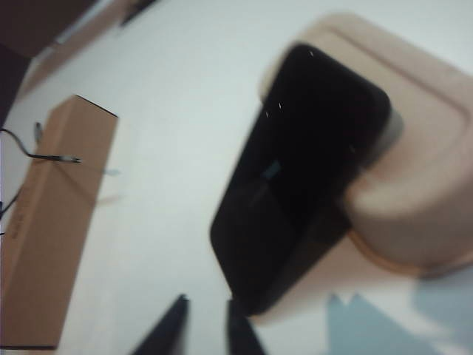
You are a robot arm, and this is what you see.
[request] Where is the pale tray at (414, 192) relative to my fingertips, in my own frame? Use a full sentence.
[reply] To touch the pale tray at (414, 192), the robot must shift its gripper 8.2 centimeters to the right, 0.0 centimeters up and 5.9 centimeters forward.
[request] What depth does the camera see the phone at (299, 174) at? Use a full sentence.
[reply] The distance from the camera to the phone at (299, 174) comes out to 17.2 centimeters.
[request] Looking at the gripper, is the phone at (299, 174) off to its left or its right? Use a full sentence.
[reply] The phone at (299, 174) lies to the gripper's right.
